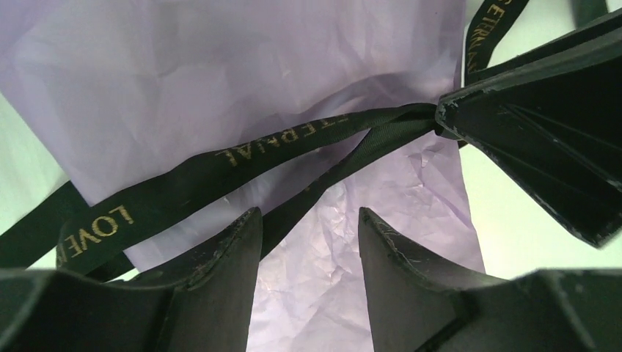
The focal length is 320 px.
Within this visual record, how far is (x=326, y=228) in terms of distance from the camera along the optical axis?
17.7cm

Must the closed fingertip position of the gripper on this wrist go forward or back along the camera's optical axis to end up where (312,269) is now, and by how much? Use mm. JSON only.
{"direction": "forward", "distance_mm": 26}

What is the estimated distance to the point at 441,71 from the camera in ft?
0.57

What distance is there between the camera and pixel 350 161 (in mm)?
162

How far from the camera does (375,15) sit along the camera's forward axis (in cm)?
15.7

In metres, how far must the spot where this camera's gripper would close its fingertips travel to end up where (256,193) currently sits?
0.03

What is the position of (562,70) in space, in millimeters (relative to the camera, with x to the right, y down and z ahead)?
(75, -32, 94)

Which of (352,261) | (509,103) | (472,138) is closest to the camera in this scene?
(509,103)

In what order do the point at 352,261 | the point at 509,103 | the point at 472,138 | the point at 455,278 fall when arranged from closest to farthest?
the point at 455,278 → the point at 509,103 → the point at 472,138 → the point at 352,261

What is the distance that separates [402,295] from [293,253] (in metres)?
0.10

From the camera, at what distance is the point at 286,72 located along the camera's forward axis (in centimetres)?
15.1

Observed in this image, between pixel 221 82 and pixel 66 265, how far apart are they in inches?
4.21

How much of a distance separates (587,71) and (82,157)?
0.19 meters

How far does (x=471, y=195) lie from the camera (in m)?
0.23

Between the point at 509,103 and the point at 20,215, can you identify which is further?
the point at 20,215

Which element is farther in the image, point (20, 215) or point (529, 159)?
point (20, 215)

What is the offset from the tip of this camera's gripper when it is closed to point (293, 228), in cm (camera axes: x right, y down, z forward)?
(-0.9, 1.0, 2.3)

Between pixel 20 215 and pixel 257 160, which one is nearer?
pixel 257 160

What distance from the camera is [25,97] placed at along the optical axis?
13.0cm

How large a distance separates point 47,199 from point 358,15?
20.9 centimetres

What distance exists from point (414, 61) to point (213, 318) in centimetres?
15.5

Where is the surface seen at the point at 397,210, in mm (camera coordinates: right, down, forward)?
(51, 20, 187)

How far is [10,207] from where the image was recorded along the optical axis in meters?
0.19

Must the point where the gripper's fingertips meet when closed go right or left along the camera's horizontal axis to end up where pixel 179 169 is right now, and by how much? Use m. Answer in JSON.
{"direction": "left", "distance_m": 0.059}

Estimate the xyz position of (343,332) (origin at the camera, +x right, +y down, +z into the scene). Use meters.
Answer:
(0.019, 0.093, 0.187)

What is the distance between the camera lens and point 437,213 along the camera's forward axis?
19.2 centimetres
